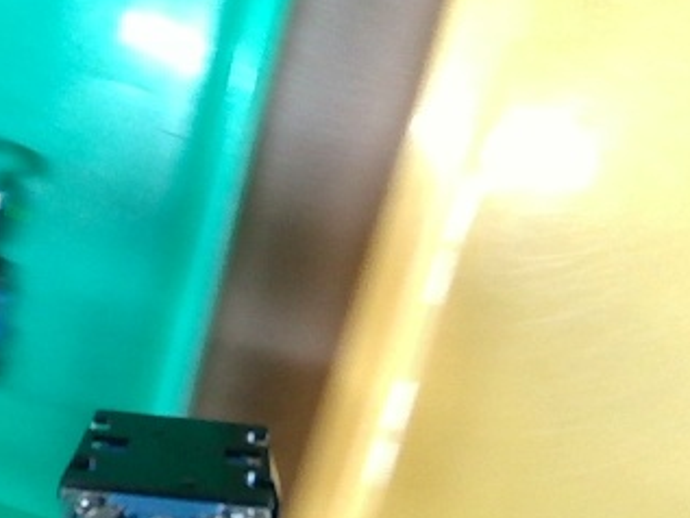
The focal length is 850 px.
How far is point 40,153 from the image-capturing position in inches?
10.19

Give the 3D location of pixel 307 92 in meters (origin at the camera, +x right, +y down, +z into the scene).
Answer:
(-0.012, -0.050, 0.258)

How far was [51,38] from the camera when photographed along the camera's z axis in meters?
0.25

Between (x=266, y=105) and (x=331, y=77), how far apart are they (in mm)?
21

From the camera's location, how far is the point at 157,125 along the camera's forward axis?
10.15 inches

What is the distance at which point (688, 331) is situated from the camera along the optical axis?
0.27 metres

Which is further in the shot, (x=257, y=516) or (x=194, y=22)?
(x=194, y=22)

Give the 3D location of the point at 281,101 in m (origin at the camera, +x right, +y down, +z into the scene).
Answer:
(-0.020, -0.048, 0.258)

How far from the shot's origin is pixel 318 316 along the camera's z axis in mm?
267

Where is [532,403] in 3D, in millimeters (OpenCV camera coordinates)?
(57, 45, 272)

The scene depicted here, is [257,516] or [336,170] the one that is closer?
[257,516]

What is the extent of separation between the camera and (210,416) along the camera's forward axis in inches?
10.67

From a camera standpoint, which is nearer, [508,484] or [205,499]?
[205,499]

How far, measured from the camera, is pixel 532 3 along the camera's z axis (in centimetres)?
25.4

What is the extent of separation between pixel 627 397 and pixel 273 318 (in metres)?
0.11

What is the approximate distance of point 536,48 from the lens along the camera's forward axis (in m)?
0.26

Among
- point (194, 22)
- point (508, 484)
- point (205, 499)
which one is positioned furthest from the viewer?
point (508, 484)

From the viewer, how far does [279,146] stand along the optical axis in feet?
0.85

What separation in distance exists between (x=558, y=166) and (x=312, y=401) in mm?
104

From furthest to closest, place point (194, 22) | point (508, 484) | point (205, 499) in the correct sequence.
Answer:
1. point (508, 484)
2. point (194, 22)
3. point (205, 499)

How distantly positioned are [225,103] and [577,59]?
0.10 metres

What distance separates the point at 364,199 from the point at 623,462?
116 millimetres

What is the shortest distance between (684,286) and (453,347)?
0.230 ft
